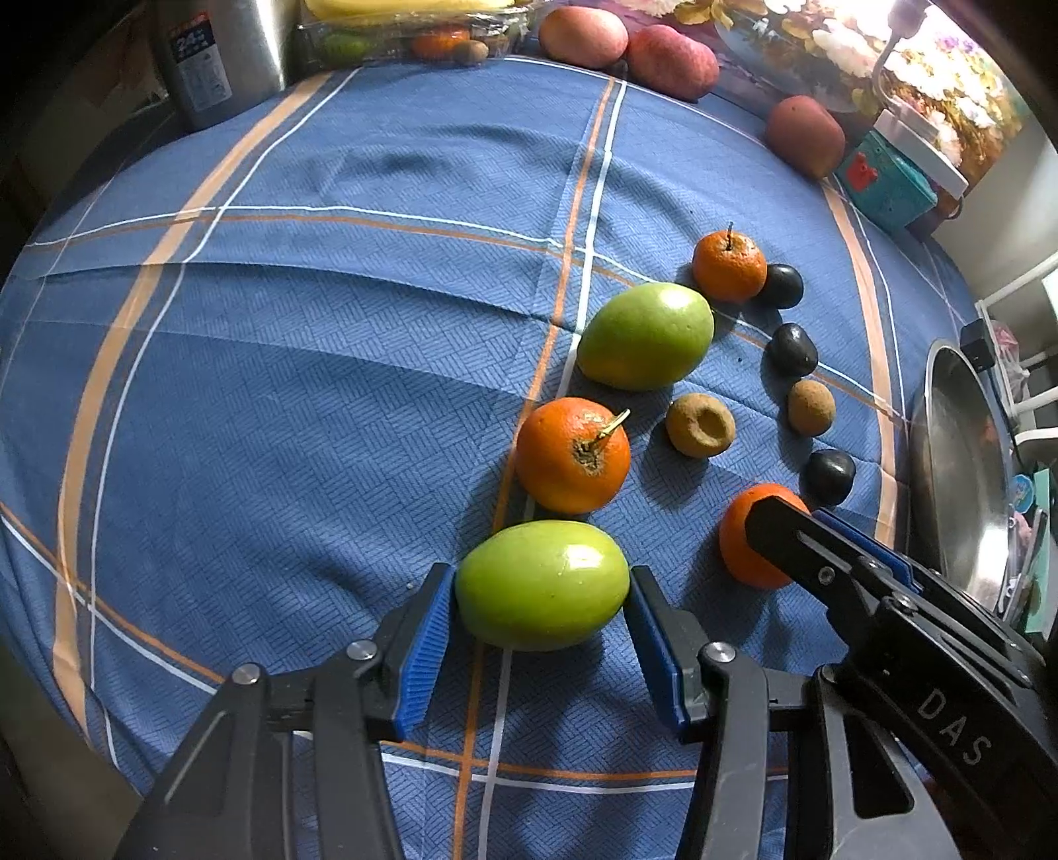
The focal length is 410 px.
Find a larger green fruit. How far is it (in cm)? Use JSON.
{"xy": [545, 583], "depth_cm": 10.2}
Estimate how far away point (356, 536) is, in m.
0.129
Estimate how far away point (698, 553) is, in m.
0.148
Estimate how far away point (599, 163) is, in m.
0.172
